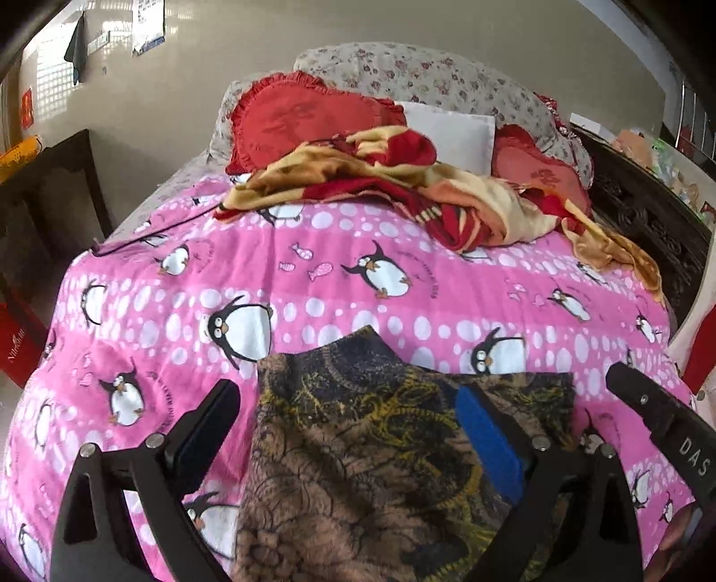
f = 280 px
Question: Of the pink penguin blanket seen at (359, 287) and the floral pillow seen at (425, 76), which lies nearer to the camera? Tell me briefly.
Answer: That would be the pink penguin blanket.

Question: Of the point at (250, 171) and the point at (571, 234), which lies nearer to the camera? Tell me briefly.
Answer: That would be the point at (571, 234).

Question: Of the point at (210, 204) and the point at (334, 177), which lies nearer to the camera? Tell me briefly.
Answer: That would be the point at (334, 177).

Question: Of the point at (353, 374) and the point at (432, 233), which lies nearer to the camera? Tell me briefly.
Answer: That would be the point at (353, 374).

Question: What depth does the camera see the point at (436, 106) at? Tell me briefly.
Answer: 0.589 m.

